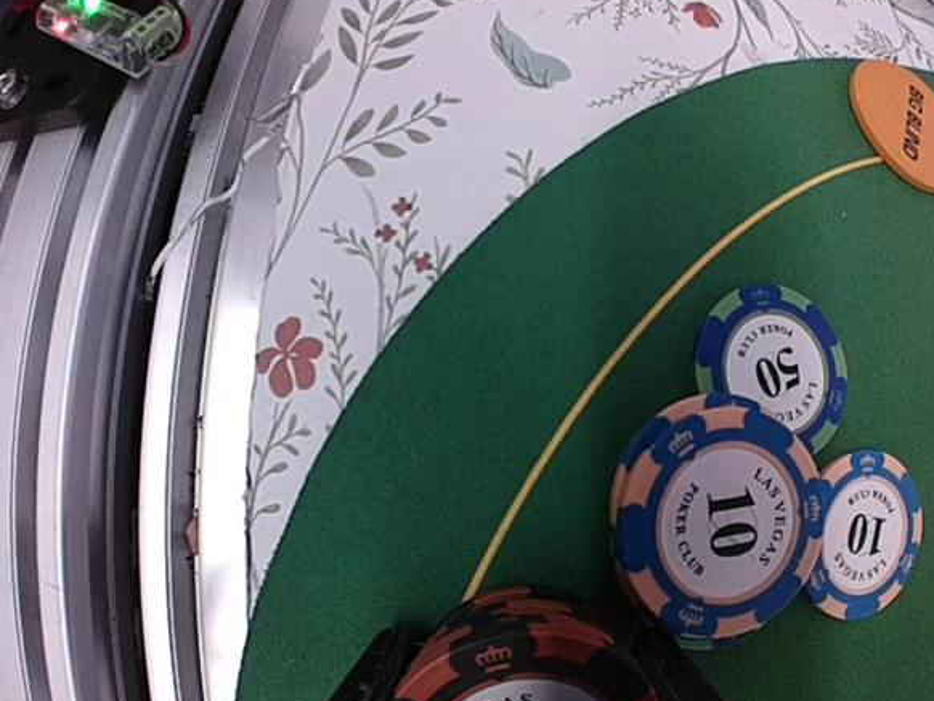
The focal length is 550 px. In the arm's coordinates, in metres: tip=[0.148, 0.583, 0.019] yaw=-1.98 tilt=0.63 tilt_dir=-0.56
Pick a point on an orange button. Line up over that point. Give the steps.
Orange button: pixel (907, 124)
Going straight down, the gripper lands at: (522, 654)
Offset right in the image ≈ 0.121 m
Offset up in the image ≈ 0.131 m
Image right, in the arm's axes = (cos(yaw), sin(yaw)) = (cos(-1.98), sin(-1.98)) = (-0.398, -0.917)
Image up, in the arm's axes = (-sin(yaw), cos(yaw)) = (0.917, -0.398)
Move = offset right · image right + offset up · image up = 0.121 · (-0.398, -0.917) + 0.131 · (0.917, -0.398) = (0.072, -0.163) m
New position = tip + move = (0.148, 0.583) + (0.072, -0.163) = (0.220, 0.420) m
Distance to move = √(0.072² + (-0.163)²) = 0.178 m
Lined up already (within 0.02 m)? 0.178 ≥ 0.02, so no
